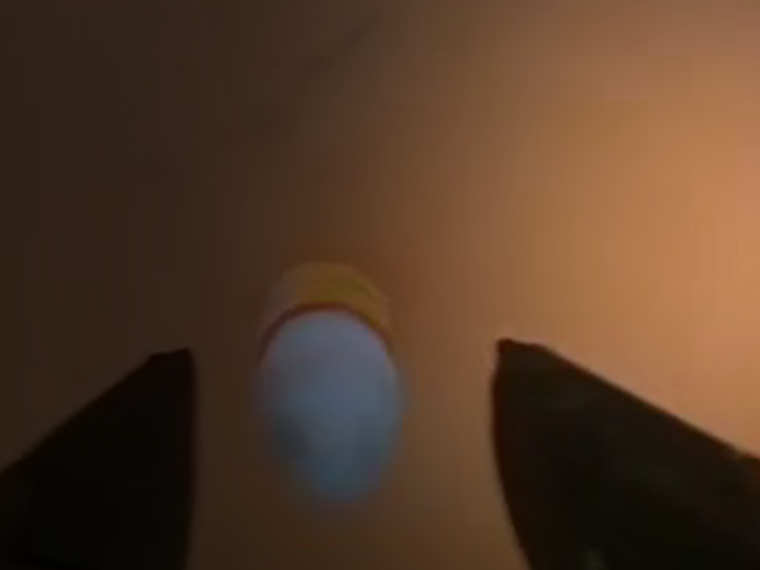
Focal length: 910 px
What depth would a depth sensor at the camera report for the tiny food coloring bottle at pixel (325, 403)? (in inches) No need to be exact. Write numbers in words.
Four inches.

